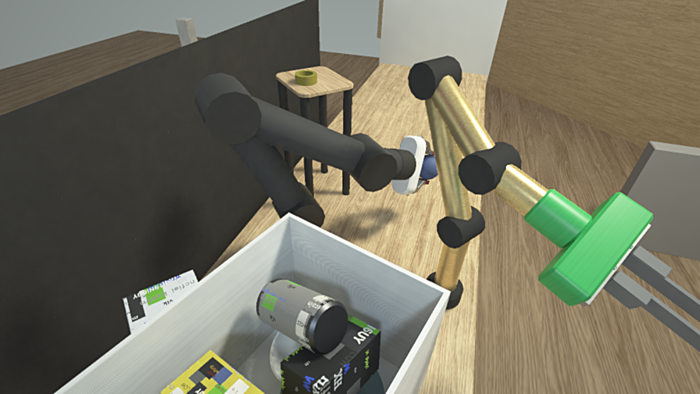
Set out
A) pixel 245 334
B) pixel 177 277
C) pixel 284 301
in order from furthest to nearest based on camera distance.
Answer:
pixel 245 334 > pixel 177 277 > pixel 284 301

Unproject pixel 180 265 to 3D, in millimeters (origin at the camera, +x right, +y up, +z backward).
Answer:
(-565, -227, -1204)

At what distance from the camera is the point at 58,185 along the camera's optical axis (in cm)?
76.6

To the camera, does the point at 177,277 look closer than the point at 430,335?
No

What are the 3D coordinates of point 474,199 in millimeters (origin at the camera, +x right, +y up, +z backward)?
(330, -7, -958)

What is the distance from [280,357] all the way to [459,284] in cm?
34.7

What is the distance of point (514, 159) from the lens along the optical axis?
451mm

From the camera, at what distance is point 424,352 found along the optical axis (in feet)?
1.428

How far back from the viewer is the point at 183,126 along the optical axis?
1088mm

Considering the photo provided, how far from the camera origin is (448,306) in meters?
0.671

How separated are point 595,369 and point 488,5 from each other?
5.107 ft

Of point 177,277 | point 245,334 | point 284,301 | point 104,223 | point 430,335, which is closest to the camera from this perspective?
point 430,335

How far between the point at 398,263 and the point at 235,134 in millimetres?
435

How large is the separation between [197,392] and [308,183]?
0.540m

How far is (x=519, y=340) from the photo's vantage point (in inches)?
57.71

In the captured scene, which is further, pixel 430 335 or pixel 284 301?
pixel 284 301

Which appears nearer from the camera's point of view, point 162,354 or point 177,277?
point 162,354

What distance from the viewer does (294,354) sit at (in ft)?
1.469

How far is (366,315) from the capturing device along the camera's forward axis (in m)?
0.561

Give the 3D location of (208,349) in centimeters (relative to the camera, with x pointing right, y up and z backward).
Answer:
(-19.4, -20.9, -49.7)

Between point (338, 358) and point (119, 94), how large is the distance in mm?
809

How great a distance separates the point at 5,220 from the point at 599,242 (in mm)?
968

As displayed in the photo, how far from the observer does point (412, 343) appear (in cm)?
52.9
